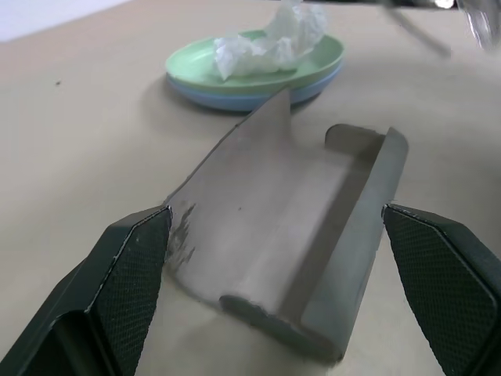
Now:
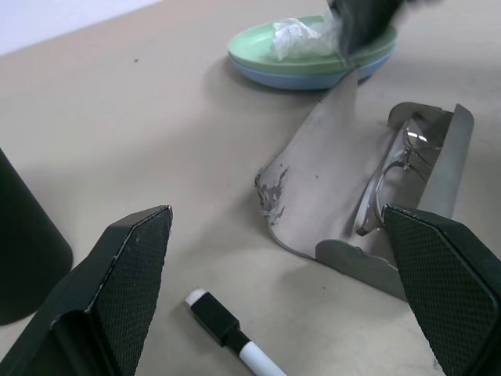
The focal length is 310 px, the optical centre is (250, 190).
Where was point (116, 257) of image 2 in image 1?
on the gripper
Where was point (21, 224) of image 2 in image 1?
out of view
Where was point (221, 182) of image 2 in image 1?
hidden
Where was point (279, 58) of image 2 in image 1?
[223, 76]
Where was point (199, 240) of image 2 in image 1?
hidden
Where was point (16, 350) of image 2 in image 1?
on the gripper
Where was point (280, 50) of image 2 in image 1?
[223, 68]
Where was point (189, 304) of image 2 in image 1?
hidden
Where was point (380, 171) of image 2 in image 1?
moved
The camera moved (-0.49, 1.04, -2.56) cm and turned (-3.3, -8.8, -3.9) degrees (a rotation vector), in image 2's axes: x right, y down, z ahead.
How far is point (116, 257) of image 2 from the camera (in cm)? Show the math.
Same point in image 1: it moves with the camera, so can't triangulate
Depth ≈ 6.3 cm
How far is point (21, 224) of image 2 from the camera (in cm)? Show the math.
Same point in image 1: out of view, so can't triangulate
Depth ≈ 15.1 cm
